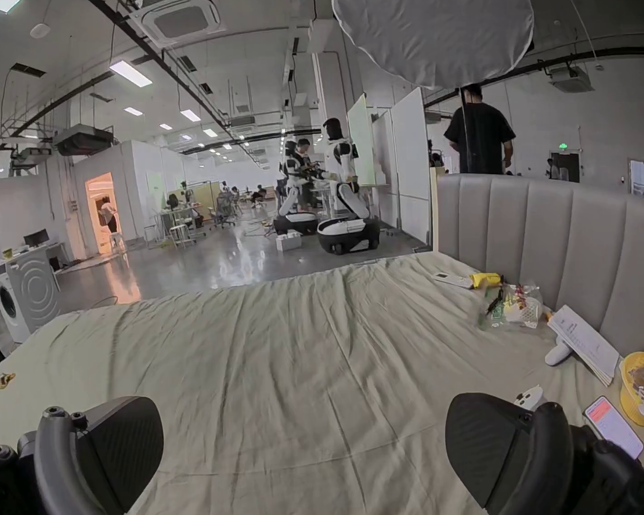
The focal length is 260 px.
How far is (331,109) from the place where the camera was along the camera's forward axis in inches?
210.30

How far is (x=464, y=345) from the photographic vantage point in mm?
489

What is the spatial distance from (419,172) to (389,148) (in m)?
0.98

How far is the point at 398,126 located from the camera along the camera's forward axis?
299.3cm

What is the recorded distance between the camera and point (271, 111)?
270.58 inches

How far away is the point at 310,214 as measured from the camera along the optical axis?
4174 mm

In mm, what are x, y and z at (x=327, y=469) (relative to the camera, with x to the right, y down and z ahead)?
(13, 291, 273)

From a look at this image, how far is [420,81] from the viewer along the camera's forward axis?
974 mm

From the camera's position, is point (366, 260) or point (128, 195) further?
point (128, 195)

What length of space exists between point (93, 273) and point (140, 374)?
213.44 inches

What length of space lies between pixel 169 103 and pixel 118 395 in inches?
316.61

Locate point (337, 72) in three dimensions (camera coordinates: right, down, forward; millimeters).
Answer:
(438, -4433, 5138)

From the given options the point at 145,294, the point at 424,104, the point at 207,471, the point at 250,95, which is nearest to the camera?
the point at 207,471

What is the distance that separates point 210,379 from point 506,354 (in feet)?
2.10

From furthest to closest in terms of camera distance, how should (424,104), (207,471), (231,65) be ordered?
1. (231,65)
2. (424,104)
3. (207,471)

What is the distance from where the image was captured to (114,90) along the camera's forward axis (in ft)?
13.89

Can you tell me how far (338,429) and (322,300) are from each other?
0.47 m

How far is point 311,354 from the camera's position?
536 millimetres

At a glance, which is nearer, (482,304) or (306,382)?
(306,382)

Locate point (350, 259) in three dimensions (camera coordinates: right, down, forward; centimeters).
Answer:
(30.5, 1.8, 275.5)

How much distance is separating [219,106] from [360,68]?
4209 mm

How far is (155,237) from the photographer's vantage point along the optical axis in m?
5.84

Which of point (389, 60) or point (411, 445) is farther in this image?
point (389, 60)
